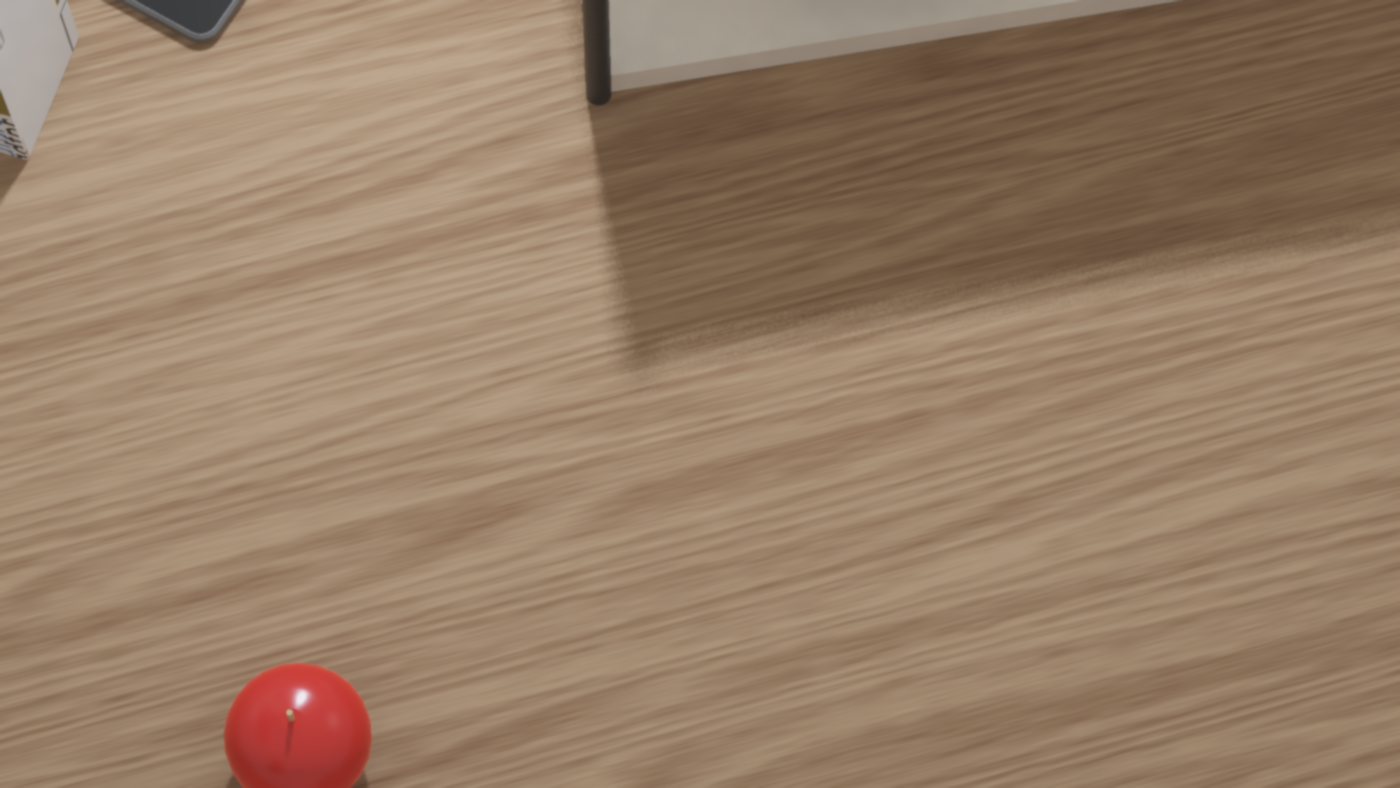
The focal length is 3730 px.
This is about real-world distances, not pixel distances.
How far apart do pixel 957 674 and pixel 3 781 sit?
0.424 m

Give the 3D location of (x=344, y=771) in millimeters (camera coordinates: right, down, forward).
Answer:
(-152, 162, 1600)

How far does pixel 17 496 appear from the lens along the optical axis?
1687 mm

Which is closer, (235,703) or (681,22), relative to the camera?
(235,703)

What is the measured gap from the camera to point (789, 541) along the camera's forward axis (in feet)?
5.522

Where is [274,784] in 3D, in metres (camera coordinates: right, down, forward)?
(-0.182, 0.167, 1.594)

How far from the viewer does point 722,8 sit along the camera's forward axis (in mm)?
1755

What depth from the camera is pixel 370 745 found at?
1.619 metres

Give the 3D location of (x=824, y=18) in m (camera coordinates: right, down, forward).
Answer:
(0.058, -0.176, 1.754)

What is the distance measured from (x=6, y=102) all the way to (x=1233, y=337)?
56.9cm

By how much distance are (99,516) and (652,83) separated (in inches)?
12.93

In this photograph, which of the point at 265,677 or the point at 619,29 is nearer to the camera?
the point at 265,677

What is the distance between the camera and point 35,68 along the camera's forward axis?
171.2cm

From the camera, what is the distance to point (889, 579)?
5.503 ft

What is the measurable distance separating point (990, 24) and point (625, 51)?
174 mm

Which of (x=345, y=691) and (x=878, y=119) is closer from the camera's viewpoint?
(x=345, y=691)

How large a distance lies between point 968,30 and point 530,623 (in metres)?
0.355

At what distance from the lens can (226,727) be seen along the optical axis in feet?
5.275

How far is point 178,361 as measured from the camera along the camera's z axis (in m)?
1.710

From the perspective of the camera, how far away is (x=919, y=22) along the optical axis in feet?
5.754

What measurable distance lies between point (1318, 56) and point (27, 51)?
60.3 cm
